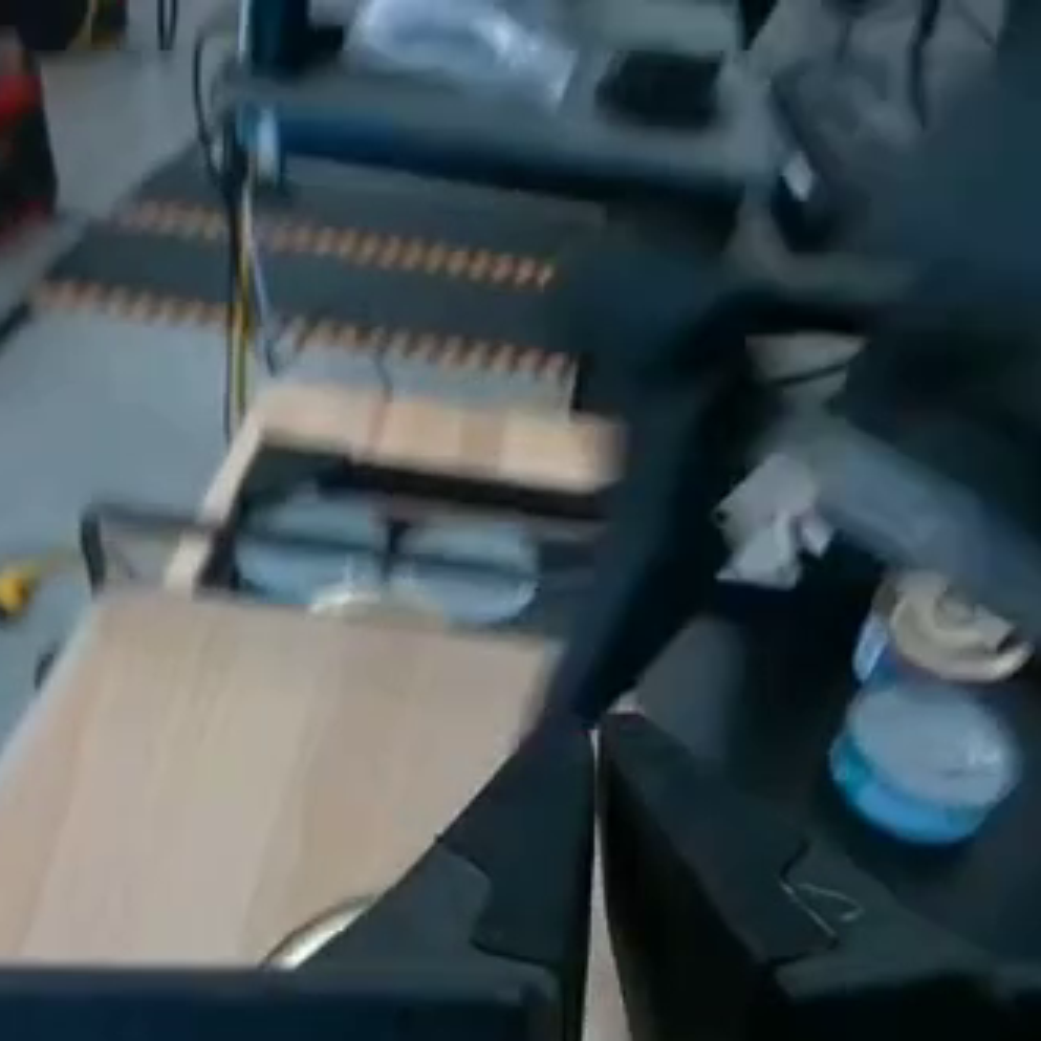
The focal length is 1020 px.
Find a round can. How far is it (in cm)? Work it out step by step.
Location: (923, 753)
Endpoints: (856, 702), (986, 815)
Span in pixels = sqrt((986 - 856)^2 + (815 - 702)^2) = 172 px
True span: about 8.3 cm
Depth = focal length * true span / span in pixels = 1020 * 8.3 / 172 = 49.2 cm
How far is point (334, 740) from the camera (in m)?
0.338
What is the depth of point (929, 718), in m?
0.536
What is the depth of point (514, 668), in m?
0.372
